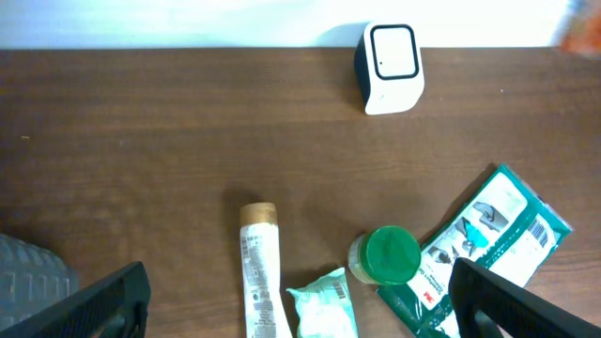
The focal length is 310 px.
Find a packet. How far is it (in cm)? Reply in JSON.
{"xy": [322, 299], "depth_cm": 36.7}
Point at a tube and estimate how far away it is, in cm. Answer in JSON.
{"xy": [259, 233], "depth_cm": 37.4}
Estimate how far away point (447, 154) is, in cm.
50.5
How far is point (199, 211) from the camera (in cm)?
42.1
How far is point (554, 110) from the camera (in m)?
0.569
